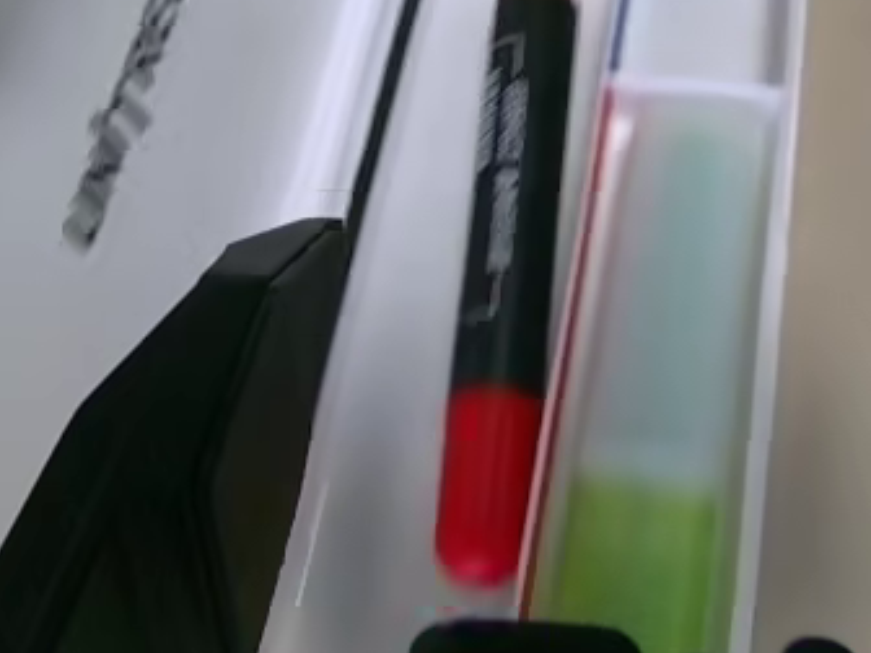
Where along the depth axis is the red cap at <493, 421>, counting from the camera?
(A) 13.3cm
(B) 18.7cm
(C) 26.2cm
=> (B)
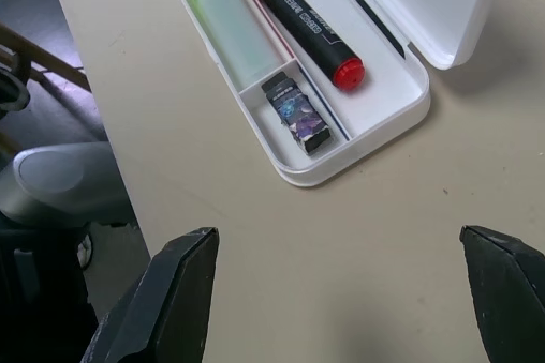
Where along the depth axis is the red cap at <349, 76>, counting from the camera?
(A) 21.1cm
(B) 42.9cm
=> (A)
